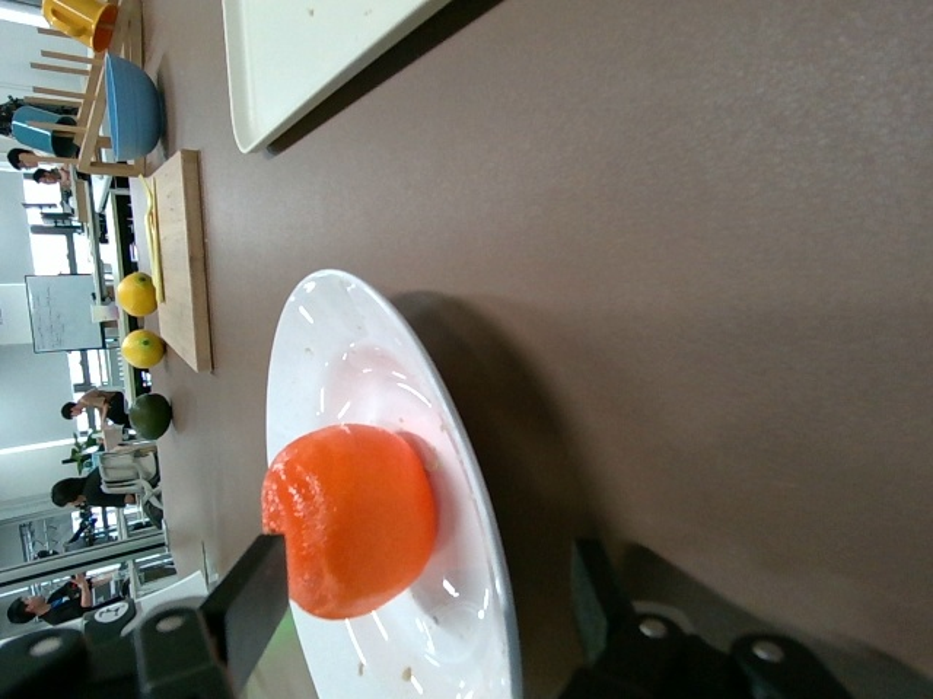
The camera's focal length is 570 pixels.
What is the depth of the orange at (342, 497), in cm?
21.4
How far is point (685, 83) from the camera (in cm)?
12.7
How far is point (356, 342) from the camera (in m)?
0.24
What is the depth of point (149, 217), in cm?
79.3
